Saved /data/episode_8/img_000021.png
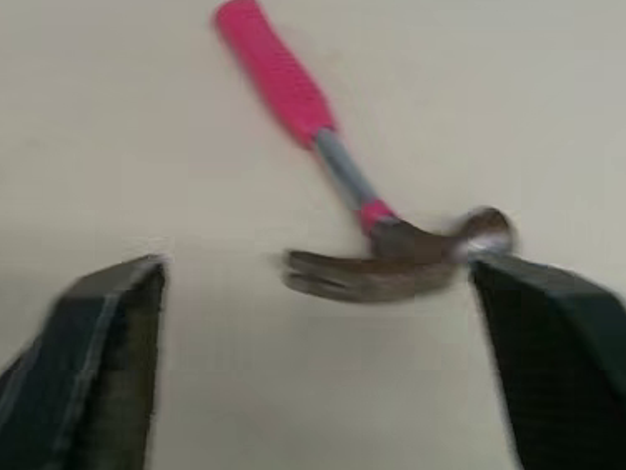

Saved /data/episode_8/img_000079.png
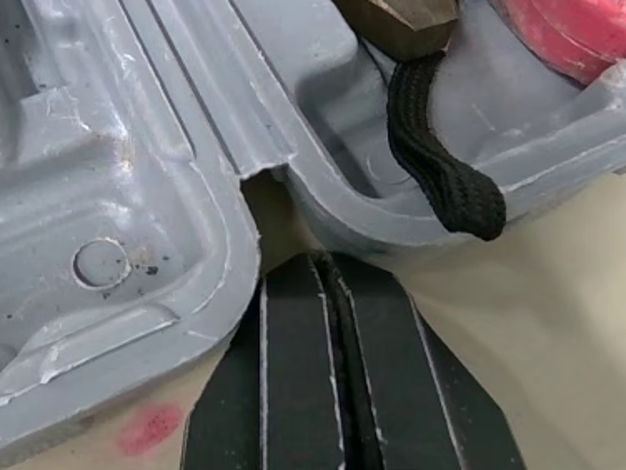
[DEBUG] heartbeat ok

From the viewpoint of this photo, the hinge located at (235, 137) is 3 inches away.
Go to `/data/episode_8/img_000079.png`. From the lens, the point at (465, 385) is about 3 inches away.
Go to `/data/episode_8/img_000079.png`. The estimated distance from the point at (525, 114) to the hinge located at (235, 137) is 2 inches.
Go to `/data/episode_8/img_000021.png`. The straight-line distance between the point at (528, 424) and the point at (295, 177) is 7 inches.
